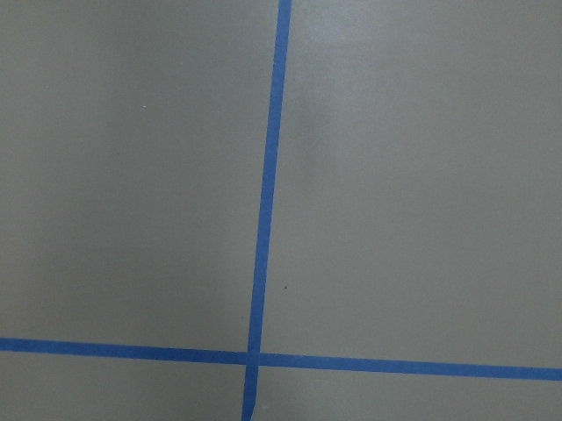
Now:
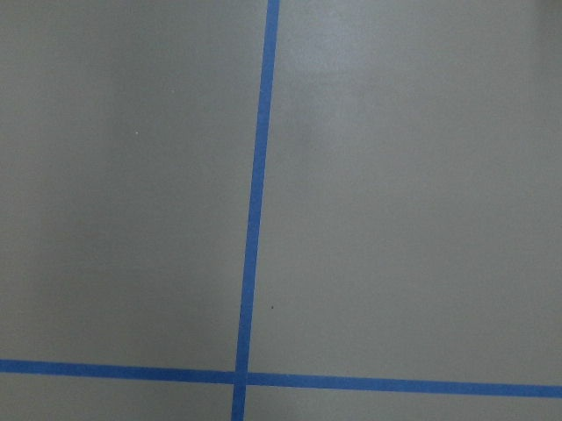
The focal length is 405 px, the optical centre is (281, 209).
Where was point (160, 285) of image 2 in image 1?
[170, 263]
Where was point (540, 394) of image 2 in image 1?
[558, 378]
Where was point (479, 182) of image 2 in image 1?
[501, 161]
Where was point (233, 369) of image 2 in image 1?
[245, 350]
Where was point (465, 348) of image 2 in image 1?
[483, 331]
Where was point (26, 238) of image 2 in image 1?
[32, 214]
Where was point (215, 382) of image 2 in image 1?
[227, 363]
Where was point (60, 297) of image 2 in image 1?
[67, 275]
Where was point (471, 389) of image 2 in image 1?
[488, 372]
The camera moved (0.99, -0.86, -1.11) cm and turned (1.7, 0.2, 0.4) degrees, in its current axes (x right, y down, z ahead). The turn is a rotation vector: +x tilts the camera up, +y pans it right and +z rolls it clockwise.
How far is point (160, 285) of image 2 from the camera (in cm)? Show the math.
Same point in image 1: (170, 263)
Lens distortion: small
Corrected for the turn = (170, 263) rotated by (-1.7, -0.2, -0.4) degrees = (168, 276)
Parallax in y = 276 - 285 = -9 px, too small to triangulate
Estimated depth ≈ 32.5 cm
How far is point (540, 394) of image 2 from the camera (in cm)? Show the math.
Same point in image 1: (558, 378)
Lens distortion: small
Corrected for the turn = (558, 378) rotated by (-1.7, -0.2, -0.4) degrees = (561, 390)
Parallax in x = 561 - 540 = 21 px
Pixels from centre = 561 - 281 = 280 px
Depth = (focal length · move right - pixels from centre · move ahead) / parallax = (405 · 0.99 - 280 · (-1.11)) / 21 = (400.95 - (-310.8)) / 21 = 711.75 / 21 = 33.9 cm
